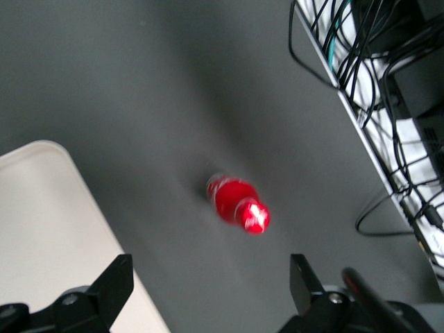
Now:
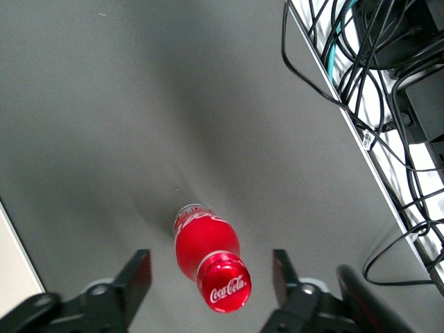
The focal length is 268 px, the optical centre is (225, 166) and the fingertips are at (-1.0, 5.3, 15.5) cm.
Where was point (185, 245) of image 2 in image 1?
[223, 197]
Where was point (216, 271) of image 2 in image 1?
[247, 209]
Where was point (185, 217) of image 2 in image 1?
[218, 180]
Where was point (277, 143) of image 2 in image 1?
[285, 123]
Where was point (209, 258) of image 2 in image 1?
[241, 202]
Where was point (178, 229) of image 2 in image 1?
[215, 189]
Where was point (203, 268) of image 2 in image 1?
[239, 209]
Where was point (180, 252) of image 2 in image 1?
[219, 204]
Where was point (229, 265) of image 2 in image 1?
[255, 206]
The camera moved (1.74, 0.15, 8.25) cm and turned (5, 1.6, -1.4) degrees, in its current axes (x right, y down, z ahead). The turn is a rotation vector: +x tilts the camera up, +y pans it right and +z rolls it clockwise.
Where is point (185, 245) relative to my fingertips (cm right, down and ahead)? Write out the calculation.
Same point in image 1: (223, 197)
Lens distortion: small
With the camera's turn undone = (223, 197) rotated by (-5, -1.6, 1.4) degrees = (214, 221)
Shift in x = 214 - 185 = 29 px
Pixels from centre = 214 - 225 = -11 px
Depth = (focal length * move right - pixels from centre * move ahead) / shift = (268 * 1.74 - (-11) * 8.25) / 29 = (466.32 - (-90.75)) / 29 = 557.07 / 29 = 19.2 cm
Right of the camera = (x - centre x) * depth / focal length = (185 - 225) * 19.2 / 268 = -2.9 cm
Down from the camera = (y - centre y) * depth / focal length = (245 - 166) * 19.2 / 268 = 5.7 cm
Offset = (right, down, depth) - fingertips = (-2.9, 5.7, 19.2) - (-1.0, 5.3, 15.5) = (-1.9, 0.4, 3.7) cm
Between the fingers? no
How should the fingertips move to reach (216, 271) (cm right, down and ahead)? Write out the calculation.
Same point in image 1: (247, 209)
Lens distortion: small
With the camera's turn undone = (247, 209) rotated by (-5, -1.6, 1.4) degrees = (238, 234)
Shift in y = 234 - 271 = -37 px
Pixels from centre = 234 - 166 = 68 px
Depth = (focal length * move down - pixels from centre * move ahead) / shift = (268 * 0.15 - 68 * 8.25) / (-37) = (40.2 - 561) / (-37) = -520.8 / (-37) = 14.1 cm
Right of the camera = (x - centre x) * depth / focal length = (216 - 225) * 14.1 / 268 = -0.5 cm
Down from the camera = (y - centre y) * depth / focal length = (271 - 166) * 14.1 / 268 = 5.5 cm
Offset = (right, down, depth) - fingertips = (-0.5, 5.5, 14.1) - (-1.0, 5.3, 15.5) = (0.5, 0.2, -1.4) cm
Between the fingers? yes
